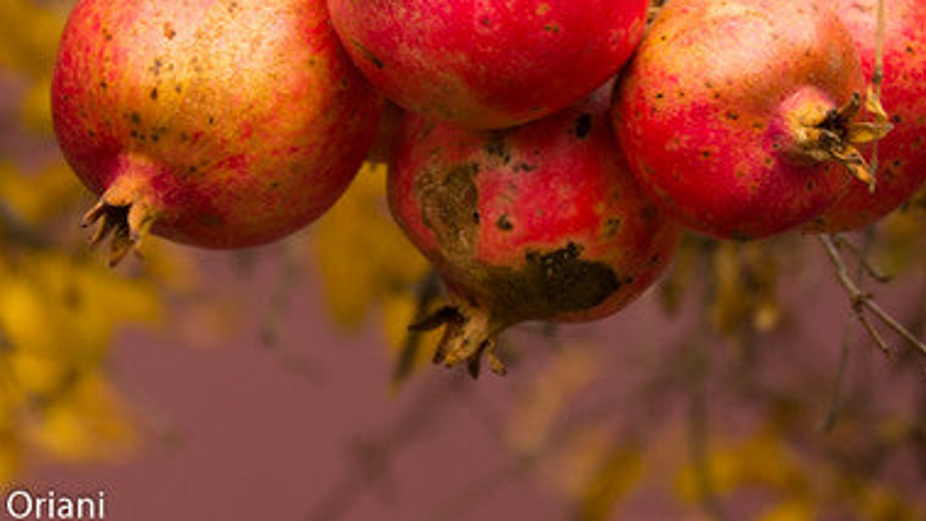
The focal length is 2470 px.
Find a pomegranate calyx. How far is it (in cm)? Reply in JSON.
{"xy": [463, 336], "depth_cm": 65.3}
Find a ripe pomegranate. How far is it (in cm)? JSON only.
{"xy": [208, 91], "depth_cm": 63.3}
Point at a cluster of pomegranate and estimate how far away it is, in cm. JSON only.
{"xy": [502, 74], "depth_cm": 59.6}
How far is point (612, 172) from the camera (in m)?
0.64
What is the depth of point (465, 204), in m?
0.64
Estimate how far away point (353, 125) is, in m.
0.65
